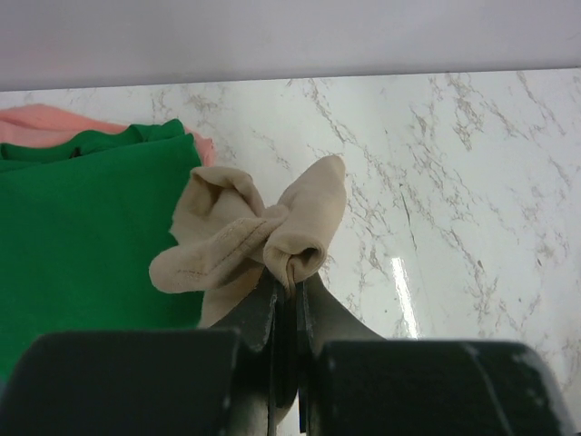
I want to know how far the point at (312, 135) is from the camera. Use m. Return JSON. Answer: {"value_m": 0.495}
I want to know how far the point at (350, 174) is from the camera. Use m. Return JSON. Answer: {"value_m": 0.504}
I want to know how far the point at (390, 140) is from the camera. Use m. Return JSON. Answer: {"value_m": 0.535}
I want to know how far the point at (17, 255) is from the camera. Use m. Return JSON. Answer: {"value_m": 0.311}
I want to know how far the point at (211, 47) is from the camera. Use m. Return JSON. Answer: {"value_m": 0.401}
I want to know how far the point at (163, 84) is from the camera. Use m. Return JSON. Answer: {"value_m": 0.440}
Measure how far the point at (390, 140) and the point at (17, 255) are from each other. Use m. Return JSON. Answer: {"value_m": 0.474}
